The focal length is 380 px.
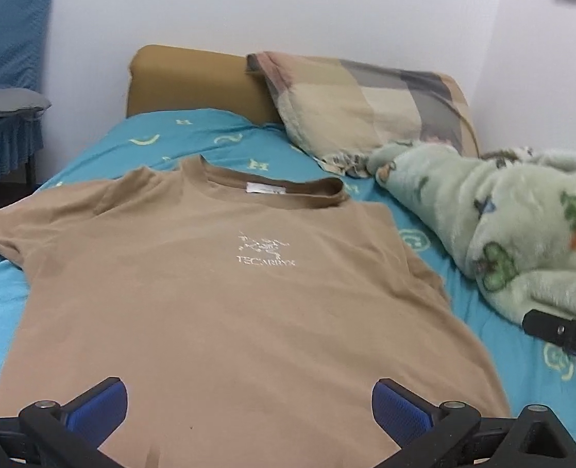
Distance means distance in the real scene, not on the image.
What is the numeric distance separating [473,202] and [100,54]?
1091 mm

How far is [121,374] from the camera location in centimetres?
24.2

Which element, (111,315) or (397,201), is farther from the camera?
(397,201)

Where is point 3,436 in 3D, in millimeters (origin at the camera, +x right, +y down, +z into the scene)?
(-70, 48, 66)

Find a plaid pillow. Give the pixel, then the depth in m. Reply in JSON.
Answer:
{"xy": [365, 101], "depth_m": 0.951}

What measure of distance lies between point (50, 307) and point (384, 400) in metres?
0.27

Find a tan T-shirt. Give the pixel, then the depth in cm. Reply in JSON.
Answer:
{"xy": [227, 301], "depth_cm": 34.4}

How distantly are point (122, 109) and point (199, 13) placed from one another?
0.38 meters

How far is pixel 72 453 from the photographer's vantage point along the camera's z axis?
0.06 m

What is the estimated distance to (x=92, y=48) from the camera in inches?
38.95

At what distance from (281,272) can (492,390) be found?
261 millimetres

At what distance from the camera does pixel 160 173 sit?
50.1 centimetres

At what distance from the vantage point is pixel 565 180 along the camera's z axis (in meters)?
0.47

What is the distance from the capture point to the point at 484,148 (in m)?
1.19

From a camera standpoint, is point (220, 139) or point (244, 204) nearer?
point (244, 204)

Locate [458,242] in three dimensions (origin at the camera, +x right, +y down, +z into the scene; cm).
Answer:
(27.0, 0.7, 57.0)

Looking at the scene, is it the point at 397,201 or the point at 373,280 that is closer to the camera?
the point at 373,280

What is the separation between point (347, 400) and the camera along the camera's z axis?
274mm

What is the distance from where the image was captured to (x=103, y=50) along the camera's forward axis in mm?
999

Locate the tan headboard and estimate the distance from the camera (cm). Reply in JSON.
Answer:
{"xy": [195, 79], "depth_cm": 97.1}
